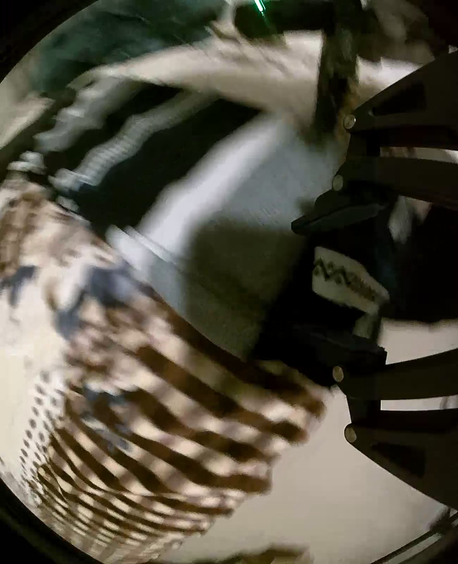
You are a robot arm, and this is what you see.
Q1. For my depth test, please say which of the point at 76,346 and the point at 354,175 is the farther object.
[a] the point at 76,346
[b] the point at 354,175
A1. [a]

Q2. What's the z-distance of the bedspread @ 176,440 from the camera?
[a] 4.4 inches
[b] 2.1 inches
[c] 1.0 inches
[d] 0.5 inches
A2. [a]

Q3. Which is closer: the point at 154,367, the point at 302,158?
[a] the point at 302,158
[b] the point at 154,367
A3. [b]

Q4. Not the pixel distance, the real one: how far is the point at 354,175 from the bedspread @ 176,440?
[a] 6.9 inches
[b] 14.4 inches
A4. [a]

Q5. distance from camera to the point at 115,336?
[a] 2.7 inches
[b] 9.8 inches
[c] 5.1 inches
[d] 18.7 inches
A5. [c]

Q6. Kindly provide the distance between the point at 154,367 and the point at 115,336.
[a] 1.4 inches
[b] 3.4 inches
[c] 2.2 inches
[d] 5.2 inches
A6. [a]

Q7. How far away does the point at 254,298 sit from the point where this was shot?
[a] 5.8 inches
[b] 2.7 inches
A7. [a]

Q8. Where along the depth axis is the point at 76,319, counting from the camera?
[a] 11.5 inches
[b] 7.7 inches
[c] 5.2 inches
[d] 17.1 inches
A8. [c]

